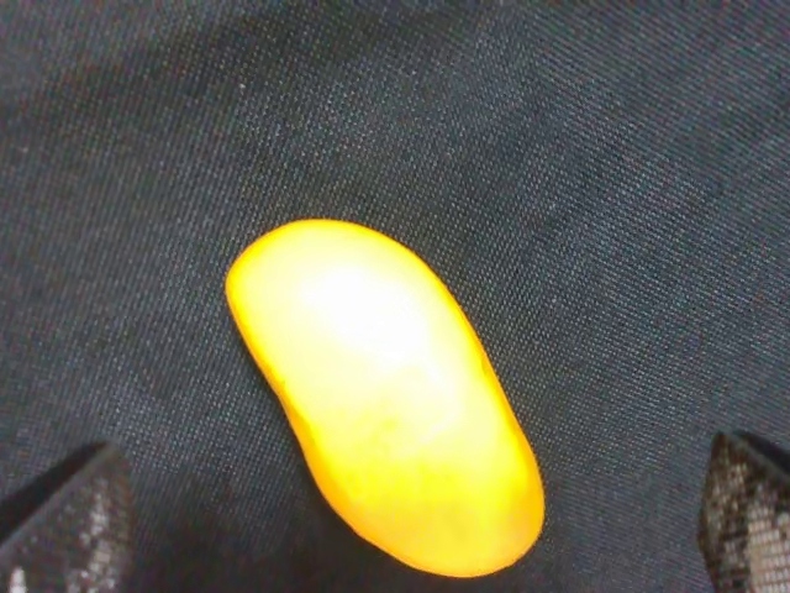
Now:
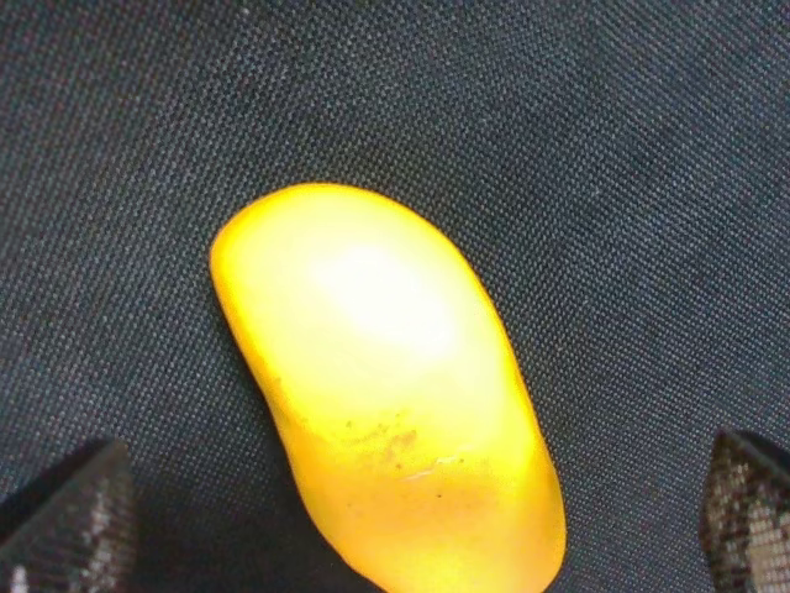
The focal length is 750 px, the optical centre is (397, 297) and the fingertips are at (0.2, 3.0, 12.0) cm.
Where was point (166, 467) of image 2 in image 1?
[207, 464]
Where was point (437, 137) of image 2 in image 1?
[410, 171]
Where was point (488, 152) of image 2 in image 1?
[455, 180]
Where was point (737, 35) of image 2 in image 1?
[666, 60]
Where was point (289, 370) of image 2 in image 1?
[290, 373]
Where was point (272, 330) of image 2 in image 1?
[275, 343]
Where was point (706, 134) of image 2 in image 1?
[648, 147]
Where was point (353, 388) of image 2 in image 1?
[343, 385]
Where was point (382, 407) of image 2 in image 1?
[367, 399]
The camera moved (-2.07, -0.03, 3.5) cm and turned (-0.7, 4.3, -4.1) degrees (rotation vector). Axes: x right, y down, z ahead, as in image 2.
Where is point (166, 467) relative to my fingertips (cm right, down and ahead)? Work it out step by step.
In image 1: (207, 464)
Lens distortion: small
With the camera's turn undone = (207, 464) rotated by (0.7, -4.3, 4.1) degrees = (135, 442)
Shift in x = 135 - 166 = -31 px
Pixels from centre = 135 - 397 = -262 px
Depth = (focal length × move right - pixels from centre × move ahead) / shift = (750 × (-2.07) - (-262) × 3.5) / (-31) = (-1552.5 - (-917)) / (-31) = -635.5 / (-31) = 20.5 cm
Right of the camera = (x - centre x) × depth / focal length = (166 - 397) × 20.5 / 750 = -6.3 cm
Down from the camera = (y - centre y) × depth / focal length = (467 - 297) × 20.5 / 750 = 4.6 cm
From the fingertips = (right, down, depth) - fingertips = (-6.3, 4.6, 20.5) - (0.2, 3.0, 12.0) = (-6.5, 1.6, 8.5) cm
Between the fingers? no
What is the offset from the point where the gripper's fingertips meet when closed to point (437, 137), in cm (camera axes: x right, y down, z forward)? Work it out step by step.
In image 1: (410, 171)
Lens distortion: small
With the camera's turn undone = (410, 171) rotated by (0.7, -4.3, 4.1) degrees = (363, 161)
Shift in x = 363 - 437 = -74 px
Pixels from centre = 363 - 397 = -34 px
Depth = (focal length × move right - pixels from centre × move ahead) / shift = (750 × (-2.07) - (-34) × 3.5) / (-74) = (-1552.5 - (-119)) / (-74) = -1433.5 / (-74) = 19.4 cm
Right of the camera = (x - centre x) × depth / focal length = (437 - 397) × 19.4 / 750 = 1.0 cm
Down from the camera = (y - centre y) × depth / focal length = (137 - 297) × 19.4 / 750 = -4.1 cm
From the fingertips = (right, down, depth) - fingertips = (1.0, -4.1, 19.4) - (0.2, 3.0, 12.0) = (0.8, -7.1, 7.4) cm
Between the fingers? no
